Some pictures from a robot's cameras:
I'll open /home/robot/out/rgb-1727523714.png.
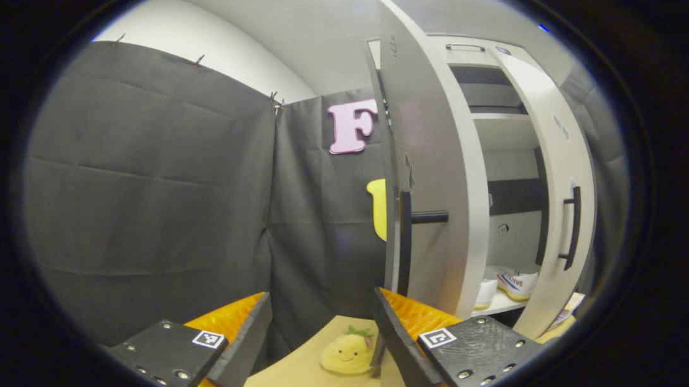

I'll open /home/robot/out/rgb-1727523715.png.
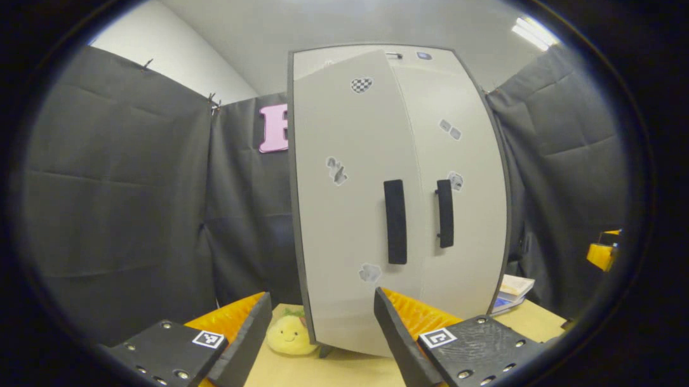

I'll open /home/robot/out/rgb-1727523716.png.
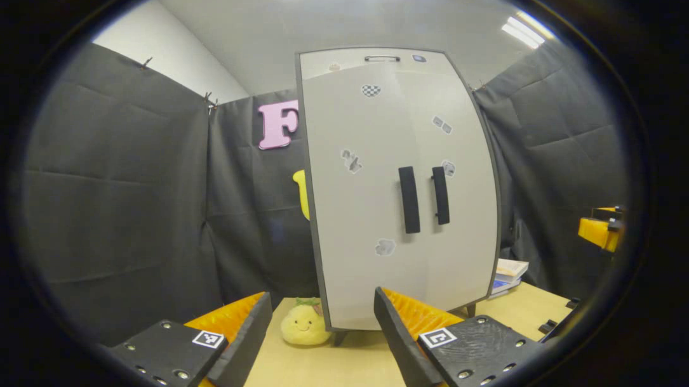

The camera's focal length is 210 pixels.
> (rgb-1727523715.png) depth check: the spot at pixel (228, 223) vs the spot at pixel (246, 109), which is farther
the spot at pixel (246, 109)
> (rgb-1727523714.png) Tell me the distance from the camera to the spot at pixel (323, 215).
98 centimeters
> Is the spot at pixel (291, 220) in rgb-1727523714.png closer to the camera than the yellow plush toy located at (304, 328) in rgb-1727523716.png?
no
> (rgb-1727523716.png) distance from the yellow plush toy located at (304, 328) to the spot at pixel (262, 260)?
53 centimeters
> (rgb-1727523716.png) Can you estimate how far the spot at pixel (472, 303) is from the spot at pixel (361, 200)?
54 centimeters
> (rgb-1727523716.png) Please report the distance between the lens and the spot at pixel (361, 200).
46 centimeters
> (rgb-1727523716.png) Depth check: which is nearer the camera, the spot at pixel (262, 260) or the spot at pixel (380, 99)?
the spot at pixel (380, 99)
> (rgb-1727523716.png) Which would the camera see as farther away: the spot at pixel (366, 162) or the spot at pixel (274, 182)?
the spot at pixel (274, 182)
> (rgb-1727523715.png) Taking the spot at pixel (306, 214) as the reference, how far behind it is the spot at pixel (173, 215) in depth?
31 centimeters
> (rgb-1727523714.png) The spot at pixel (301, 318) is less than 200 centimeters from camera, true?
yes
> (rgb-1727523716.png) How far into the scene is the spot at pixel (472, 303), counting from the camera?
46 centimeters
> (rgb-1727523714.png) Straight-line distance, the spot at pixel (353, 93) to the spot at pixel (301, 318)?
156 centimeters
